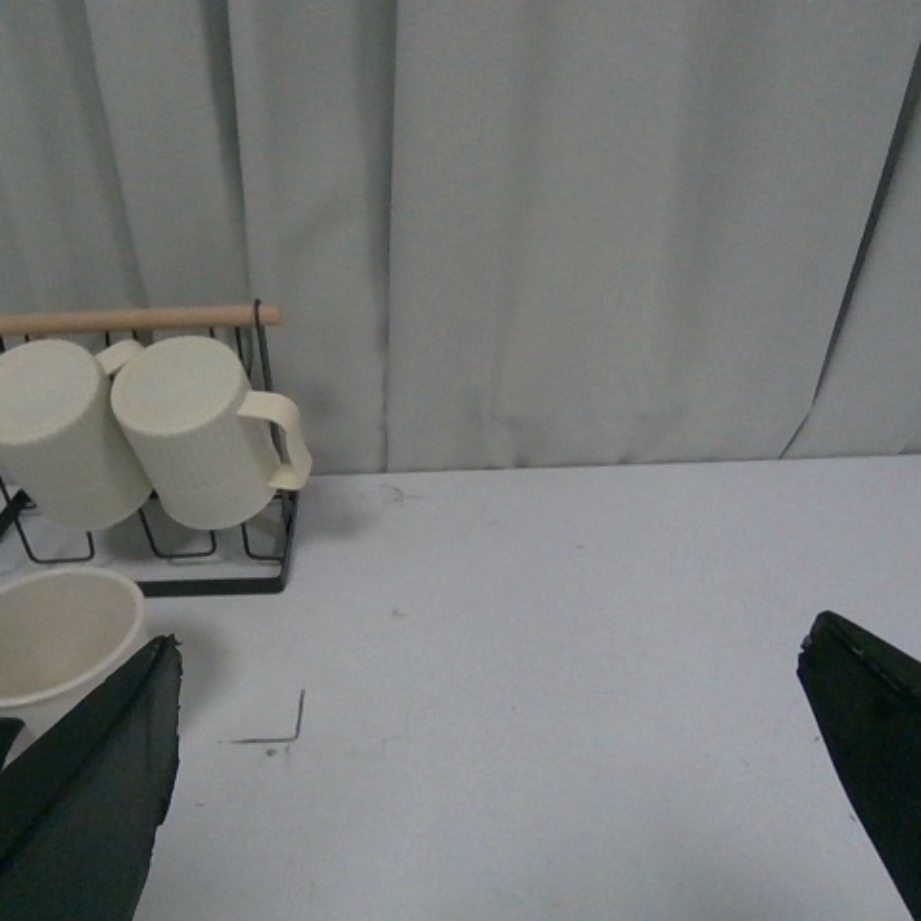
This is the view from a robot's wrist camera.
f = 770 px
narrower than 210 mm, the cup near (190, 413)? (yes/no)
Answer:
yes
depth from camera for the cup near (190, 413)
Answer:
~0.412 m
